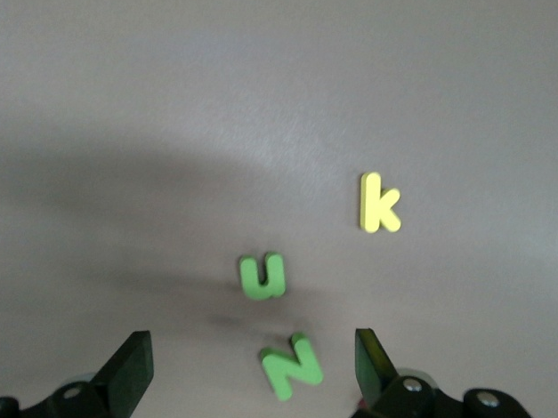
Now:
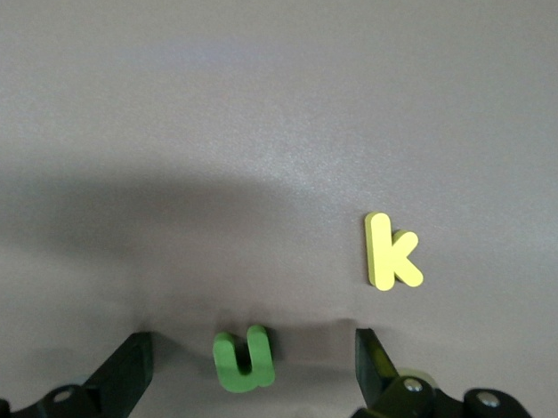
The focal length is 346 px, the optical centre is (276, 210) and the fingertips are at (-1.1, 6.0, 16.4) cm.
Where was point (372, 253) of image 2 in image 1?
[364, 204]
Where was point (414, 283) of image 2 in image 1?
[394, 228]
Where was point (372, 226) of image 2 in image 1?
[366, 183]
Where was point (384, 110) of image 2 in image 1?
[383, 94]
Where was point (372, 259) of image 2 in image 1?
[364, 209]
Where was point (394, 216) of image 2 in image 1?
[383, 177]
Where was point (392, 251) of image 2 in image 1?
[380, 203]
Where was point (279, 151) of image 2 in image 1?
[290, 124]
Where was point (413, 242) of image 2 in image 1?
[396, 197]
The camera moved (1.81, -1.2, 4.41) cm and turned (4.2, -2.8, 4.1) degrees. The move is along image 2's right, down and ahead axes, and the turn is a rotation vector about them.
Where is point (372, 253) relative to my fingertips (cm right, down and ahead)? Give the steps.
In image 1: (364, 204)
Lens distortion: small
With the camera's turn undone = (364, 204) rotated by (-4.2, 2.8, -4.1) degrees = (383, 222)
Shift in y = 222 − 253 = -31 px
Pixels from centre = 222 − 210 = 12 px
Depth = (focal length × move down − pixels from centre × move ahead) / shift = (346 × (-1.2) − 12 × 4.41) / (-31) = (-415.2 − 52.92) / (-31) = -468.12 / (-31) = 15.1 cm
Right of the camera = (x − centre x) × depth / focal length = (372 − 276) × 15.1 / 346 = 4.2 cm
Down from the camera = (y − centre y) × depth / focal length = (253 − 210) × 15.1 / 346 = 1.9 cm
Offset = (right, down, depth) − fingertips = (4.2, 1.9, 15.1) − (-1.1, 6.0, 16.4) = (5.3, -4.1, -1.3) cm
Between the fingers? no
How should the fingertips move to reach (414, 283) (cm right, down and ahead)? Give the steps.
In image 1: (394, 228)
Lens distortion: small
With the camera's turn undone = (394, 228) rotated by (-4.2, 2.8, -4.1) degrees = (416, 245)
Shift in y = 245 − 283 = -38 px
Pixels from centre = 245 − 210 = 35 px
Depth = (focal length × move down − pixels from centre × move ahead) / shift = (346 × (-1.2) − 35 × 4.41) / (-38) = (-415.2 − 154.35) / (-38) = -569.55 / (-38) = 15.0 cm
Right of the camera = (x − centre x) × depth / focal length = (414 − 276) × 15.0 / 346 = 6.0 cm
Down from the camera = (y − centre y) × depth / focal length = (283 − 210) × 15.0 / 346 = 3.2 cm
Offset = (right, down, depth) − fingertips = (6.0, 3.2, 15.0) − (-1.1, 6.0, 16.4) = (7.1, -2.8, -1.4) cm
Between the fingers? no
